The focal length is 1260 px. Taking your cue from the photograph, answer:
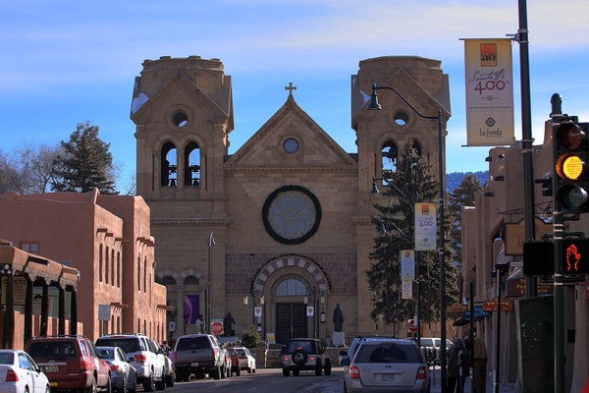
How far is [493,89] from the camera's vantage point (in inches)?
810

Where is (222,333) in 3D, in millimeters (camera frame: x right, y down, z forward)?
(-4331, 8220, 75375)

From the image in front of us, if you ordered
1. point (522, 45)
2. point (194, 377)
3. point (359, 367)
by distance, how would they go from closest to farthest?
point (522, 45) < point (359, 367) < point (194, 377)

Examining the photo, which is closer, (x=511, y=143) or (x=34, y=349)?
(x=511, y=143)

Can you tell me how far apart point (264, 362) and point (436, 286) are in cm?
1200

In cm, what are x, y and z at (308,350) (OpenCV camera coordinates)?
(61, 656, 5362)

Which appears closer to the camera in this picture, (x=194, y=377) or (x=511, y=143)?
(x=511, y=143)

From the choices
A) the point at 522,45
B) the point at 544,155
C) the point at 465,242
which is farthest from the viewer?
the point at 465,242

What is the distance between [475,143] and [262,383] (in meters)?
22.4

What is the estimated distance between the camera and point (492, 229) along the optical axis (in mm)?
47688

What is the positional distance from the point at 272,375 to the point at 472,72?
35553 millimetres

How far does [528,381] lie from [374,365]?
22.9 ft

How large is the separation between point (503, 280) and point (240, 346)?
101 ft

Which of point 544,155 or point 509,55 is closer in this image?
point 509,55

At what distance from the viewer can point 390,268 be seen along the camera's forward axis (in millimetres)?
74500

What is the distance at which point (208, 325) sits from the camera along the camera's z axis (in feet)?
261

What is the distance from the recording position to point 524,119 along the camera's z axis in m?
19.4

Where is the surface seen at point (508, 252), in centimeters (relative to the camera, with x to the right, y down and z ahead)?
(572, 148, 3347)

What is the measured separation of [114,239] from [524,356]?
40806 millimetres

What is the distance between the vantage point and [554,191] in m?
13.5

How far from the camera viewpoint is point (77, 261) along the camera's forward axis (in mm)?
52219

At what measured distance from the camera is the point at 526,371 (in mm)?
19016

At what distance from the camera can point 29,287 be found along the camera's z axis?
124 feet
